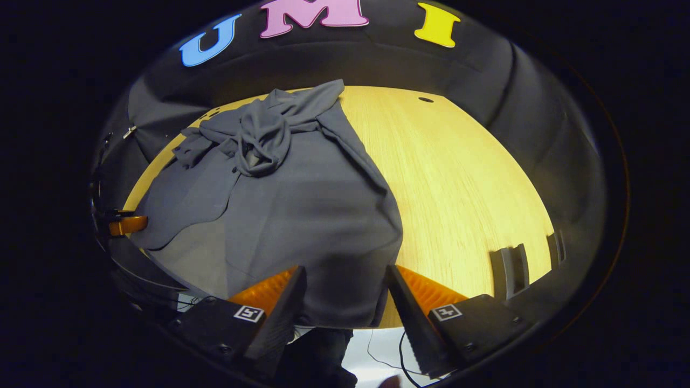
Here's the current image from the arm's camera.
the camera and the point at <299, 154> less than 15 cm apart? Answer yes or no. no
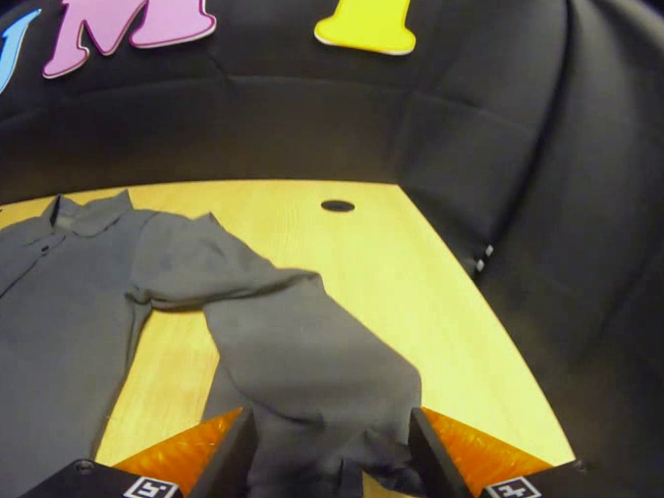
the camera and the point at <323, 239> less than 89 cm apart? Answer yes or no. yes
